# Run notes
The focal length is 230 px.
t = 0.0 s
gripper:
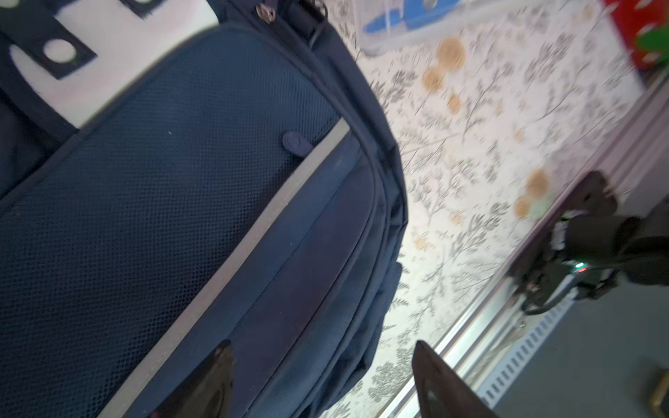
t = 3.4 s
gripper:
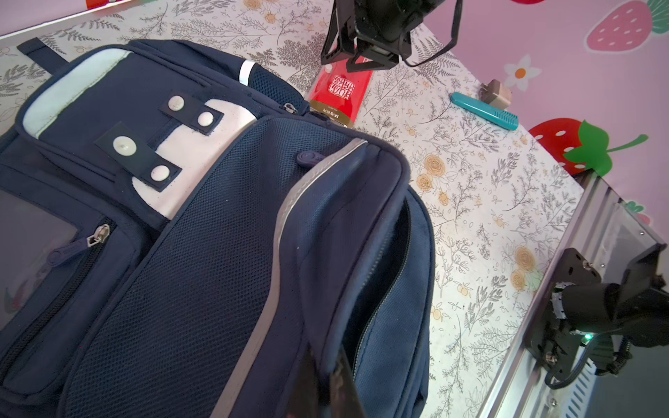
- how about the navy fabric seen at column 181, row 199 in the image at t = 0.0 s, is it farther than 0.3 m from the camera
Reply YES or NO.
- NO.
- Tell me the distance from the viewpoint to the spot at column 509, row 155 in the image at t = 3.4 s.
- It's about 0.437 m away.
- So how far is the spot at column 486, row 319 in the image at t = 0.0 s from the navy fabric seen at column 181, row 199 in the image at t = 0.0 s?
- They're about 0.375 m apart.
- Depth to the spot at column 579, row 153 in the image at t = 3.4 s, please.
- Around 0.478 m.
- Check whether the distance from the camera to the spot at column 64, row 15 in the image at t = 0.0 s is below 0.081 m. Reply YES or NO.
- NO.
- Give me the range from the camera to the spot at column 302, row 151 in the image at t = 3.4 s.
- Approximately 0.192 m.
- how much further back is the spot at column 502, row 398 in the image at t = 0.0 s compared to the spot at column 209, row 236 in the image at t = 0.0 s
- It's 0.187 m deeper.
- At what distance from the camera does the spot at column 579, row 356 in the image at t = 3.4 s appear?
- Estimated at 0.340 m.
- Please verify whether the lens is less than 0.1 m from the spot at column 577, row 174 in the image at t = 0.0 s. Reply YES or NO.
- NO.
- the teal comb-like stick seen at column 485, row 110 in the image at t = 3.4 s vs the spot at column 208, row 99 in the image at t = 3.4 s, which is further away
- The teal comb-like stick seen at column 485, row 110 in the image at t = 3.4 s, I'd say.
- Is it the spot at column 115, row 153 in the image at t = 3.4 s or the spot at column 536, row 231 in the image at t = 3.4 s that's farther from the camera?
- The spot at column 536, row 231 in the image at t = 3.4 s, I'd say.
